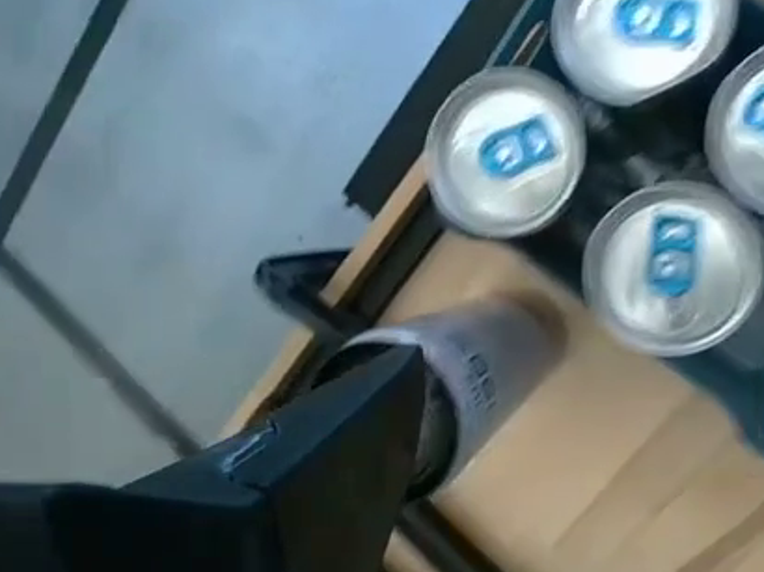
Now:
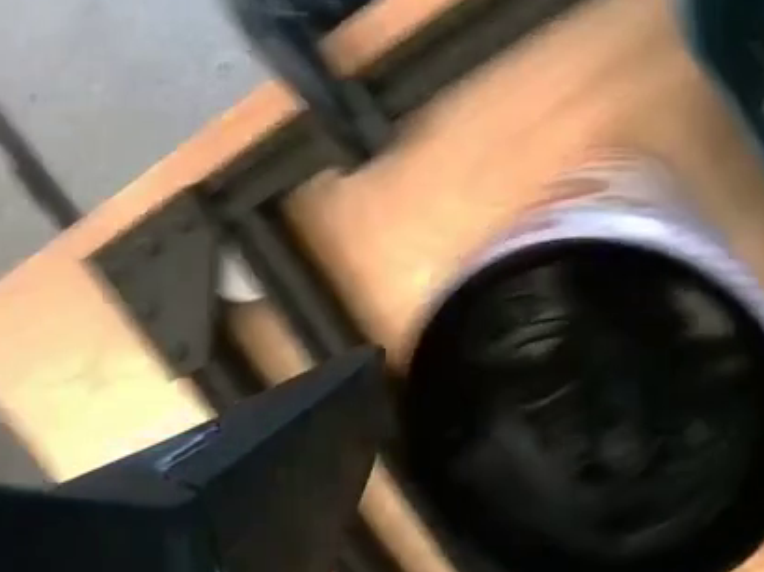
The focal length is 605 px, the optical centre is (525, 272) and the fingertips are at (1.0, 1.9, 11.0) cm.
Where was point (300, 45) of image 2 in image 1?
[303, 298]
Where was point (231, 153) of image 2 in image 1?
[282, 377]
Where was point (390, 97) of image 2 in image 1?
[365, 308]
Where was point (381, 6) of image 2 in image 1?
[349, 258]
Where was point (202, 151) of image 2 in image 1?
[267, 380]
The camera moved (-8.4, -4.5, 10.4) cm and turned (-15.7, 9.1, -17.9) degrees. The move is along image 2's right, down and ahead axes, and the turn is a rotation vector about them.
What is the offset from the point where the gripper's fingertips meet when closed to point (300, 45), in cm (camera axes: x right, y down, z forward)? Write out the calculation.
In image 1: (303, 298)
Lens distortion: small
Corrected for the turn = (303, 298) rotated by (15.7, -9.1, 17.9) degrees = (205, 32)
Disparity in x = 205 - 300 = -95 px
Pixels from centre = 205 - 525 = -320 px
Depth = (focal length * move right - pixels from centre * move ahead) / disparity = (605 * (-8.4) - (-320) * 10.4) / (-95) = (-5082 - (-3328)) / (-95) = -1754 / (-95) = 18.5 cm
Right of the camera = (x - centre x) * depth / focal length = (300 - 525) * 18.5 / 605 = -6.9 cm
Down from the camera = (y - centre y) * depth / focal length = (45 - 272) * 18.5 / 605 = -6.9 cm
Offset = (right, down, depth) - fingertips = (-6.9, -6.9, 18.5) - (1.0, 1.9, 11.0) = (-7.9, -8.8, 7.5) cm
Would closing now pinch that exact spot? no
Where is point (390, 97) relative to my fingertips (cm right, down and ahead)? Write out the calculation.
In image 1: (365, 308)
Lens distortion: small
Corrected for the turn = (365, 308) rotated by (15.7, -9.1, 17.9) degrees = (274, 67)
Disparity in x = 274 - 390 = -116 px
Pixels from centre = 274 - 525 = -251 px
Depth = (focal length * move right - pixels from centre * move ahead) / disparity = (605 * (-8.4) - (-251) * 10.4) / (-116) = (-5082 - (-2610.4)) / (-116) = -2471.6 / (-116) = 21.3 cm
Right of the camera = (x - centre x) * depth / focal length = (390 - 525) * 21.3 / 605 = -4.8 cm
Down from the camera = (y - centre y) * depth / focal length = (97 - 272) * 21.3 / 605 = -6.2 cm
Offset = (right, down, depth) - fingertips = (-4.8, -6.2, 21.3) - (1.0, 1.9, 11.0) = (-5.8, -8.1, 10.3) cm
Would closing now pinch that exact spot? no
